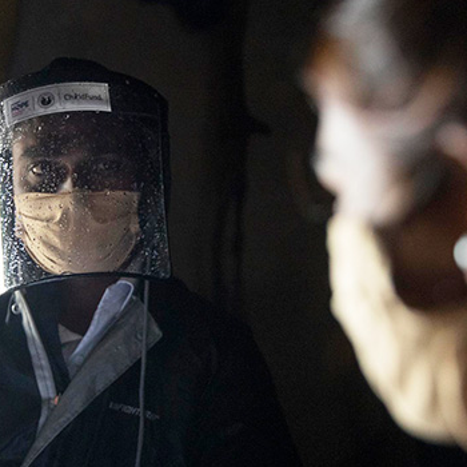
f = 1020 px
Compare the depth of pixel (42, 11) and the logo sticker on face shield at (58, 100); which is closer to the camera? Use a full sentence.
Pixel (42, 11) and the logo sticker on face shield at (58, 100) differ in depth, and the closer of them is the logo sticker on face shield at (58, 100).
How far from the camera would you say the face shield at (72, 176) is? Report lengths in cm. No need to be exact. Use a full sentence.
In this image, the depth of the face shield at (72, 176) is roughly 114 cm.
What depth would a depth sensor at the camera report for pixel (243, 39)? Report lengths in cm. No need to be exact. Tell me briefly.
The camera sees pixel (243, 39) at a depth of 124 cm.
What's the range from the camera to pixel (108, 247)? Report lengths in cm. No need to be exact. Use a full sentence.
The estimated depth of pixel (108, 247) from the camera is 114 cm.
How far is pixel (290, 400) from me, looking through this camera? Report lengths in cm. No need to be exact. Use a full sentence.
The estimated depth of pixel (290, 400) from the camera is 118 cm.
